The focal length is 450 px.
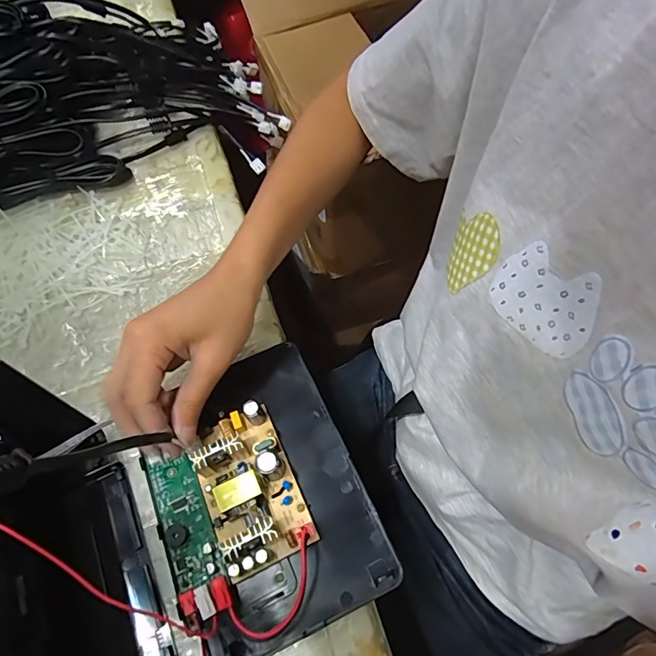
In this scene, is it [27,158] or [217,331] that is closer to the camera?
[217,331]

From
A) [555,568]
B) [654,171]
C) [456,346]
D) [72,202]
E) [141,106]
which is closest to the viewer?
[654,171]

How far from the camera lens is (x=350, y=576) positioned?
290 millimetres

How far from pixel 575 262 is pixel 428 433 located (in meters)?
0.230

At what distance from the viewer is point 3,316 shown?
394 millimetres

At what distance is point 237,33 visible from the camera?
1.219 m

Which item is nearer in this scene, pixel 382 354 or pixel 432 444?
pixel 432 444

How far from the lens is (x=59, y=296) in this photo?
1.323 ft

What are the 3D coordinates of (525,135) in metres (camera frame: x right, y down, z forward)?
(0.107, -0.105, 0.247)

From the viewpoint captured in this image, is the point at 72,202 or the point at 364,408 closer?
the point at 72,202

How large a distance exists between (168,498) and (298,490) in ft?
0.290

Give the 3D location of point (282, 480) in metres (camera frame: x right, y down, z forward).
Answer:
(-0.031, 0.103, 0.308)

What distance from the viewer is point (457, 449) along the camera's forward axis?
1.126 ft

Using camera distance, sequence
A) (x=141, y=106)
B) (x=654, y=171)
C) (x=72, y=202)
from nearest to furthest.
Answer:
1. (x=654, y=171)
2. (x=72, y=202)
3. (x=141, y=106)

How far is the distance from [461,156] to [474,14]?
0.083 metres

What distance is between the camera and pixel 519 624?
0.409 m

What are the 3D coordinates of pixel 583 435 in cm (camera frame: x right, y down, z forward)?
(13.1, 5.5, 23.3)

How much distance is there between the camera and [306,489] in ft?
1.034

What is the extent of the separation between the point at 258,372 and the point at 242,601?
0.154m

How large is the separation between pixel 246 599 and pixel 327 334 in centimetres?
72.2

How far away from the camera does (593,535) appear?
21.7 cm

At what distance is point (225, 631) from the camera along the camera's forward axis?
0.279 meters

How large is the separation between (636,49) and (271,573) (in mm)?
332
